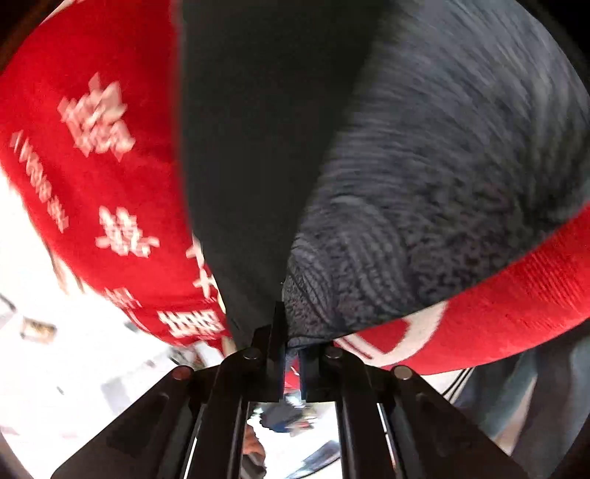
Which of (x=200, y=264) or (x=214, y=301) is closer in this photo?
(x=200, y=264)

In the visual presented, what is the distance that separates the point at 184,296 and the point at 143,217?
1.650 feet

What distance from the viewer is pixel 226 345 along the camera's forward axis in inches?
55.18

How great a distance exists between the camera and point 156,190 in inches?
17.75

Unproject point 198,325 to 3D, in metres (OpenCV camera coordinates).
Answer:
(-0.564, 0.462, 1.272)

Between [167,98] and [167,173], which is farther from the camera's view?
[167,173]

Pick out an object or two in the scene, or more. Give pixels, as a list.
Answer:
- print panel [443, 184]

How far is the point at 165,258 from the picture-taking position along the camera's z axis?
0.659 m

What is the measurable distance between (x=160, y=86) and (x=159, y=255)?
515 mm

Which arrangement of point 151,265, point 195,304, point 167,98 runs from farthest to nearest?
point 195,304 → point 151,265 → point 167,98

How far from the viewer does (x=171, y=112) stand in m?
0.325

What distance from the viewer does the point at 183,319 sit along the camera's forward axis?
1159 millimetres

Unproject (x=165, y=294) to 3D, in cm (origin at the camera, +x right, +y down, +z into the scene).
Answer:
(-53.1, 18.5, 85.0)

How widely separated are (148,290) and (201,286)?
234 mm

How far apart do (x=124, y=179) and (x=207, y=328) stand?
117.8 centimetres

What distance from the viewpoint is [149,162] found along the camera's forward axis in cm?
38.4

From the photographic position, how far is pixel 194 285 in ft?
2.780

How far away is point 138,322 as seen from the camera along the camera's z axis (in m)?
1.035
